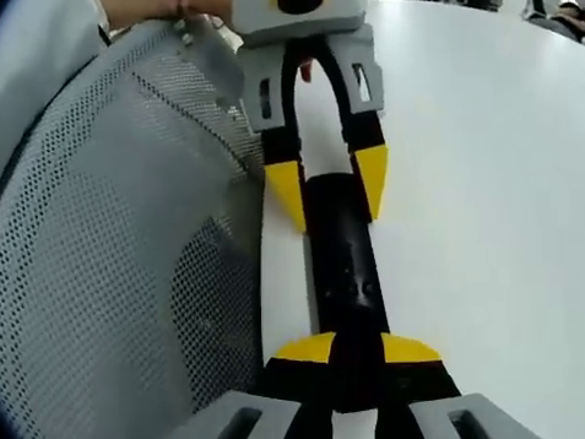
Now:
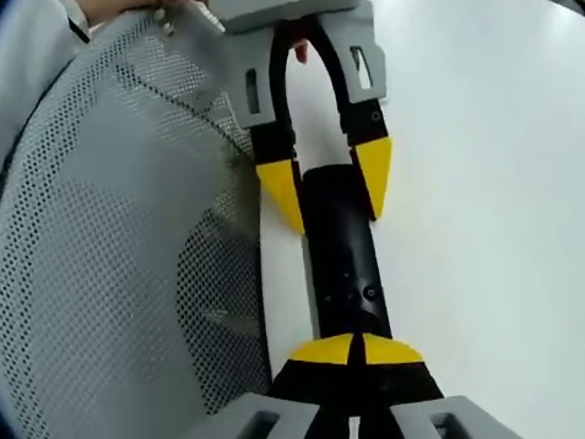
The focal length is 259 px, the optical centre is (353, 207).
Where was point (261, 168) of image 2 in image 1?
[269, 168]
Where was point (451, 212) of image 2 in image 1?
[446, 216]
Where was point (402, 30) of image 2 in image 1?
[401, 53]
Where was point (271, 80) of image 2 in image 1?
[282, 90]
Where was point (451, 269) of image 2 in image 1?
[447, 268]
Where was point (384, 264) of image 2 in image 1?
[381, 263]
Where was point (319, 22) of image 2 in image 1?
[326, 41]
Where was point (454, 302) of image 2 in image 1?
[450, 300]
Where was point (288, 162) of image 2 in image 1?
[295, 163]
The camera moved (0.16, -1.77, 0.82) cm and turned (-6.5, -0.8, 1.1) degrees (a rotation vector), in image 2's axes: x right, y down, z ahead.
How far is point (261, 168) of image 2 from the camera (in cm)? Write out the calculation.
Match in image 1: (269, 168)
Lens distortion: small
Without the rotation = (269, 168) rotated by (6.5, 0.8, -1.1) degrees = (270, 139)
Disparity in y = 139 - 168 = -29 px
Pixels from centre = 139 - 207 = -68 px
Depth = (focal length * move down - pixels from centre * move ahead) / disparity = (259 * (-1.77) - (-68) * 0.82) / (-29) = (-458.43 - (-55.76)) / (-29) = -402.67 / (-29) = 13.9 cm
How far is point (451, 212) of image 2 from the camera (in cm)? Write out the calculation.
Match in image 1: (446, 216)
Lens distortion: small
Without the rotation = (446, 216) rotated by (6.5, 0.8, -1.1) degrees = (450, 185)
Disparity in y = 185 - 212 = -27 px
Pixels from centre = 185 - 207 = -22 px
Depth = (focal length * move down - pixels from centre * move ahead) / disparity = (259 * (-1.77) - (-22) * 0.82) / (-27) = (-458.43 - (-18.04)) / (-27) = -440.39 / (-27) = 16.3 cm
